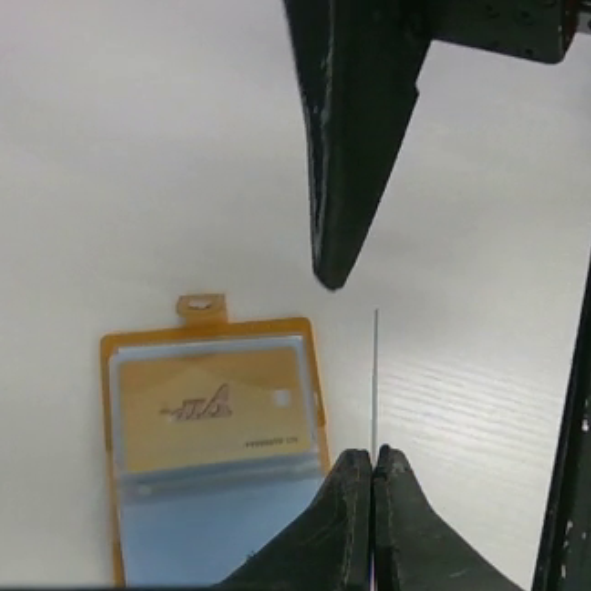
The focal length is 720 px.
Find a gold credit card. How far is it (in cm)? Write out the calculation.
Pixel: (221, 407)
Endpoints: (122, 418), (303, 397)
Size in the image = √((303 - 122)² + (418 - 397)²) = 182 px
Actual size ≈ 8.5 cm
Depth = focal length · actual size / size in the image = 720 · 8.5 / 182 = 33.6 cm
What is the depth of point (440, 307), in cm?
38.6
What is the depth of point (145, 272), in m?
0.361
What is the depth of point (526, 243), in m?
0.407
